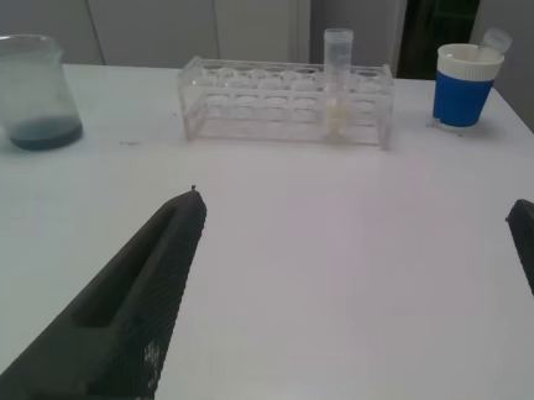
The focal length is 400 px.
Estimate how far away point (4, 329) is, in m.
0.262
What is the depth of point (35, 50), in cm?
40.9
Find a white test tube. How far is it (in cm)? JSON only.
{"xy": [339, 37], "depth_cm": 42.3}
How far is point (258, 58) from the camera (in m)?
1.178
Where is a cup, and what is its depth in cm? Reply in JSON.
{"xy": [465, 74], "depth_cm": 46.2}
